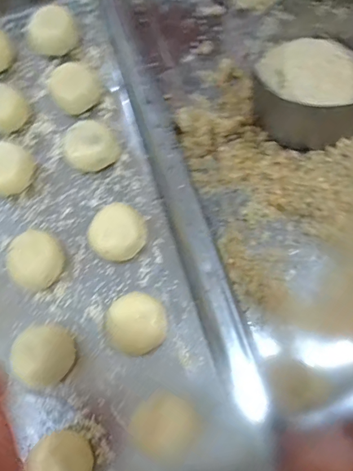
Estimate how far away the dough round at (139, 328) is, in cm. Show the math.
Edge pixels: (135, 291), (135, 357)
Real span ~ 5.8 cm
Span in the image = 357 - 291 = 66 px
Focal length ~ 390 px
Depth = focal length * real span / span in the image = 390 * 5.8 / 66 = 34.3 cm
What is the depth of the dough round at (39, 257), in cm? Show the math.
Edge pixels: (35, 229), (35, 292)
Real span ~ 5.9 cm
Span in the image = 292 - 229 = 63 px
Depth = focal length * real span / span in the image = 390 * 5.9 / 63 = 36.5 cm
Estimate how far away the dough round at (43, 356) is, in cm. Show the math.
Edge pixels: (9, 356), (77, 356)
Real span ~ 5.7 cm
Span in the image = 77 - 9 = 68 px
Depth = focal length * real span / span in the image = 390 * 5.7 / 68 = 32.7 cm
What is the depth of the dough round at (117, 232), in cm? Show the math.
Edge pixels: (87, 232), (147, 232)
Real span ~ 5.7 cm
Span in the image = 147 - 87 = 60 px
Depth = focal length * real span / span in the image = 390 * 5.7 / 60 = 37.0 cm
